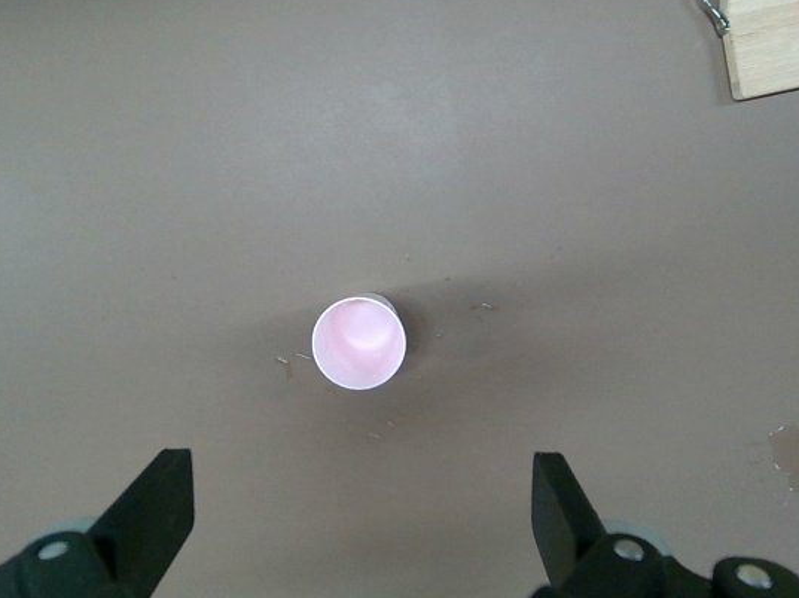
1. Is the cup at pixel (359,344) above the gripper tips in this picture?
Yes.
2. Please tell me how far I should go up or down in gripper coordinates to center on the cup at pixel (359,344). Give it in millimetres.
Move the gripper 60 millimetres down.
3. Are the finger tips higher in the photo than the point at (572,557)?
Yes.
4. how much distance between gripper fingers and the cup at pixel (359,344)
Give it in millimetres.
The gap is 375 millimetres.
